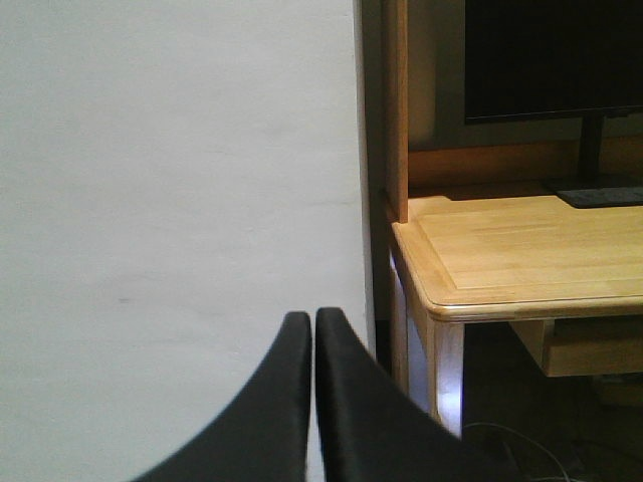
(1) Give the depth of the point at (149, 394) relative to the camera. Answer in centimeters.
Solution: That's 98.6 cm.
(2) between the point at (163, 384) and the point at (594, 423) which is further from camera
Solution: The point at (594, 423) is the more distant one.
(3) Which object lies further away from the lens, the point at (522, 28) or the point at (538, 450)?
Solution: The more distant is the point at (538, 450).
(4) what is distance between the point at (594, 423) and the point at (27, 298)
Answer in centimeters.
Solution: That's roughly 139.2 cm.
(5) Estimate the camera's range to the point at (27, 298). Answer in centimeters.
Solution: The point at (27, 298) sits about 92.1 cm away.
